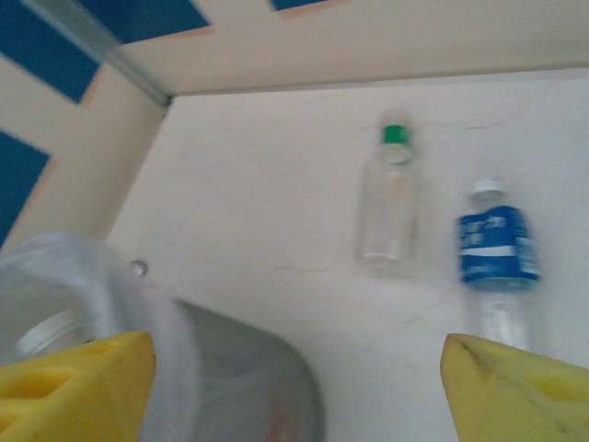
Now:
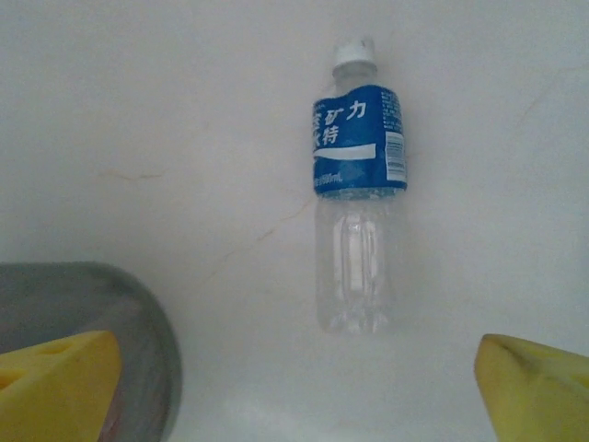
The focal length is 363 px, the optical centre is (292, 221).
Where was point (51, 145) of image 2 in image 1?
[242, 245]
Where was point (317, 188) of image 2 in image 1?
[465, 278]
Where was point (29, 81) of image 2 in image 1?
[233, 202]
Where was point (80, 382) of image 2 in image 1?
on the gripper
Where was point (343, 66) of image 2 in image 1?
[478, 194]
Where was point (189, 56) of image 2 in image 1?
[352, 187]
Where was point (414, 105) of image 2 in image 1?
[537, 222]
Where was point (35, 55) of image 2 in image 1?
[240, 186]
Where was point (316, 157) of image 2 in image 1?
[462, 256]
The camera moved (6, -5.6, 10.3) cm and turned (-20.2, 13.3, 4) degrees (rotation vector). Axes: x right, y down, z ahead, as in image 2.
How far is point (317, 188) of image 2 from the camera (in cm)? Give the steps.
Same point in image 1: (465, 278)
Lens distortion: small
Corrected for the turn = (465, 278) rotated by (20.2, -13.3, -4) degrees = (370, 140)
Parallax in x = 370 - 317 = 53 px
Pixels from centre = 370 - 292 = 78 px
Depth = (focal length · move right - pixels from centre · move ahead) / parallax = (363 · 6 - 78 · 10.3) / 53 = (2178 - 803.4) / 53 = 1374.6 / 53 = 25.9 cm
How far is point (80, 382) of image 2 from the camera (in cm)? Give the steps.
Same point in image 1: it moves with the camera, so can't triangulate
Depth ≈ 8.0 cm
